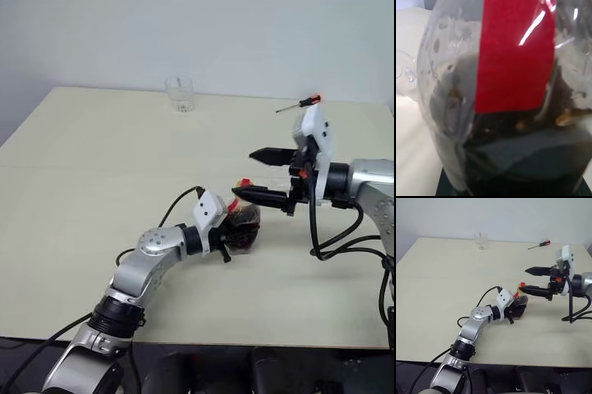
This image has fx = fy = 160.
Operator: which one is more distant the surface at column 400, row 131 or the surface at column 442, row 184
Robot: The surface at column 400, row 131.
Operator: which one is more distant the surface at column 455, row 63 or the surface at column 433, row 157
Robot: The surface at column 455, row 63.
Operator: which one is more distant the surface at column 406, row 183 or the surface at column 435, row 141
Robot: The surface at column 435, row 141.
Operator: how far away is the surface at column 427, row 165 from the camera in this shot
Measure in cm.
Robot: Roughly 14.3 cm.
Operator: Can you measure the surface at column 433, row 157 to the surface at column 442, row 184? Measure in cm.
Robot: Roughly 9.4 cm.
